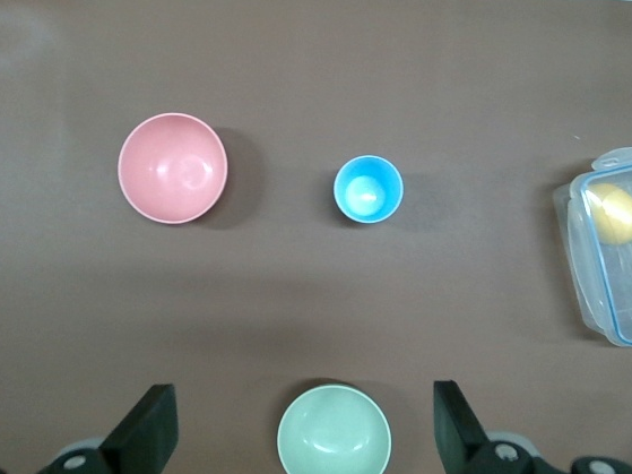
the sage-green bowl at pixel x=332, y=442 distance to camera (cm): 56.1
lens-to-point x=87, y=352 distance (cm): 59.8
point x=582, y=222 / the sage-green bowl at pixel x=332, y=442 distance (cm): 40.7
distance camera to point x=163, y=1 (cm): 59.2
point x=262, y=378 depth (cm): 58.0
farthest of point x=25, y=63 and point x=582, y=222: point x=25, y=63
